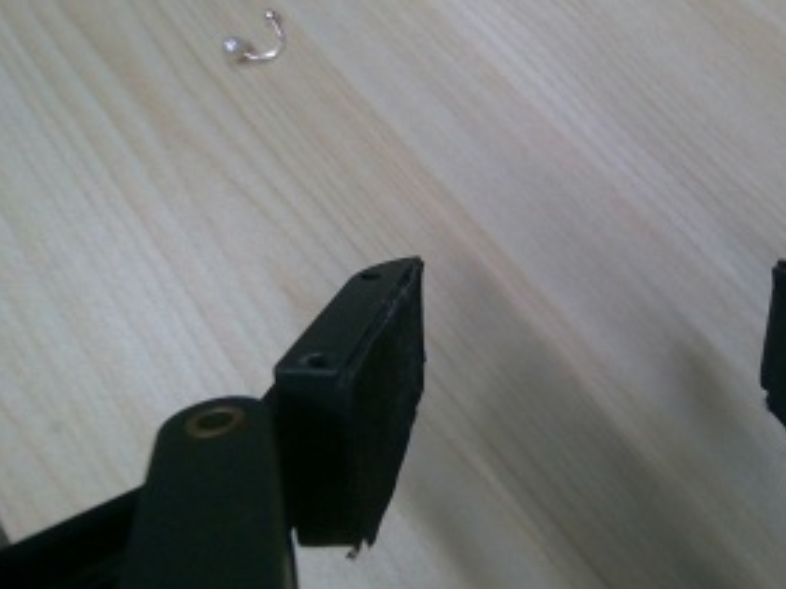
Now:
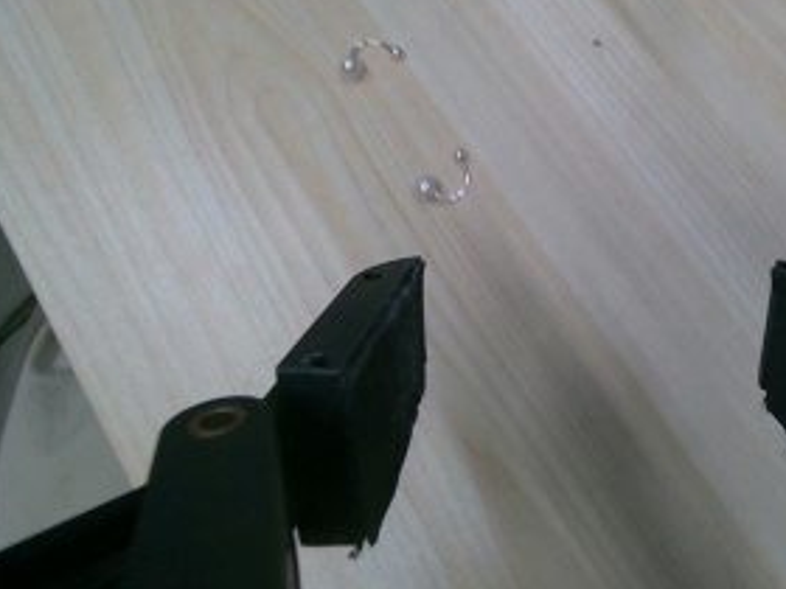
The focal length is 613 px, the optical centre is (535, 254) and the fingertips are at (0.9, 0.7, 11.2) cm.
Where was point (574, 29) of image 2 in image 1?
out of view
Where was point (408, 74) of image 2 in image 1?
out of view
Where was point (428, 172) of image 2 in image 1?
[236, 35]
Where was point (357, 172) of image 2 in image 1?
[166, 46]
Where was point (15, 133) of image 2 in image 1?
out of view
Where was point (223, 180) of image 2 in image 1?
[22, 70]
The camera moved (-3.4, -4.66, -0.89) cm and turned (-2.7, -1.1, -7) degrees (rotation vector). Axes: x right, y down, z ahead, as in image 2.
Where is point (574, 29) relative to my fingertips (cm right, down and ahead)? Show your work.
Match in image 1: out of view, so can't triangulate
Estimated depth ≈ 16.3 cm
Right of the camera = (x - centre x) · depth / focal length = (574 - 535) · 16.3 / 613 = 1.0 cm
Down from the camera = (y - centre y) · depth / focal length = (29 - 254) · 16.3 / 613 = -6.0 cm
From the fingertips = (right, down, depth) - fingertips = (1.0, -6.0, 16.3) - (0.9, 0.7, 11.2) = (0.1, -6.7, 5.1) cm
Between the fingers? no
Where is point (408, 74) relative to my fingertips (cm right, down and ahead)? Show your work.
Match in image 1: out of view, so can't triangulate
Estimated depth ≈ 16.0 cm
Right of the camera = (x - centre x) · depth / focal length = (408 - 535) · 16.0 / 613 = -3.3 cm
Down from the camera = (y - centre y) · depth / focal length = (74 - 254) · 16.0 / 613 = -4.7 cm
From the fingertips = (right, down, depth) - fingertips = (-3.3, -4.7, 16.0) - (0.9, 0.7, 11.2) = (-4.2, -5.4, 4.8) cm
Between the fingers? no
